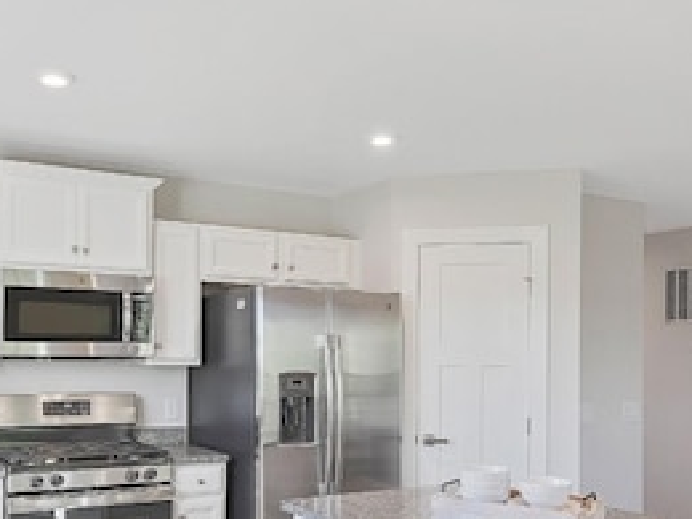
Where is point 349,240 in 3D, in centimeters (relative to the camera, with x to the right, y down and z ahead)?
(1, -9, 473)

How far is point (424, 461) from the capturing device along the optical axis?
4272 mm

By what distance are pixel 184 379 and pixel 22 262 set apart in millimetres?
1149

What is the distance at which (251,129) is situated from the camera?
3606 millimetres

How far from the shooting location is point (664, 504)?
6114 millimetres

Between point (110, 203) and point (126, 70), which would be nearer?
point (126, 70)

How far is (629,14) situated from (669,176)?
7.53 feet

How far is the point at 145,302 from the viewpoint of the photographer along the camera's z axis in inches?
152

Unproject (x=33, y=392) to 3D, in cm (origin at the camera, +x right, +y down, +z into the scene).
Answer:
(-162, 69, 387)

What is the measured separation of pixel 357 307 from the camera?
4122mm

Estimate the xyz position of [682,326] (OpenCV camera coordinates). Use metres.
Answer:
(2.60, 0.55, 6.28)

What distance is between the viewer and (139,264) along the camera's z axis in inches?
153

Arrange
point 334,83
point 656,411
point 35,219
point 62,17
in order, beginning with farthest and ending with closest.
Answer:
1. point 656,411
2. point 35,219
3. point 334,83
4. point 62,17

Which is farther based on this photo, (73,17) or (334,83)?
(334,83)

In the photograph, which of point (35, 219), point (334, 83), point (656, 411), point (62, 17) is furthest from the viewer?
point (656, 411)

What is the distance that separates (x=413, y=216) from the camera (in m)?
4.49

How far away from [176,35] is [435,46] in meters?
0.86

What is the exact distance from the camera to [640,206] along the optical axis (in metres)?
5.24

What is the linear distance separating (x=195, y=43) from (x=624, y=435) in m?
3.60

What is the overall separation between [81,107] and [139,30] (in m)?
0.83

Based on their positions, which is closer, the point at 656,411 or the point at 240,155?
the point at 240,155

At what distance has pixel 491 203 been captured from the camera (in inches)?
175

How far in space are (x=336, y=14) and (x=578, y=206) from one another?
2337 millimetres
